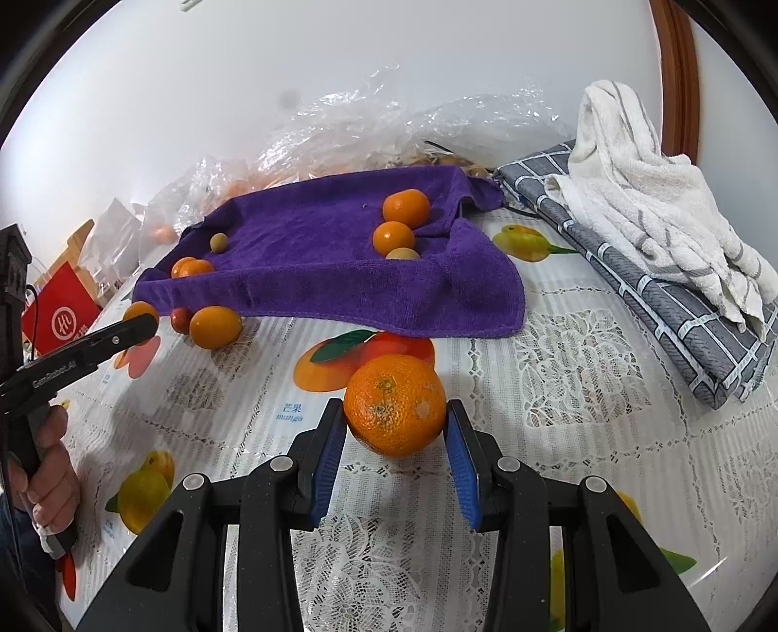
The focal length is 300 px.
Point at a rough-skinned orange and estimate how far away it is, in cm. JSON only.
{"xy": [395, 395], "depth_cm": 10.4}
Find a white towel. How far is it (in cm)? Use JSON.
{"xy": [636, 196], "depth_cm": 15.6}
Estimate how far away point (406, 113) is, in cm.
31.3
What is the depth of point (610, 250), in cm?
16.7
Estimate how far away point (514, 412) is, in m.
0.13
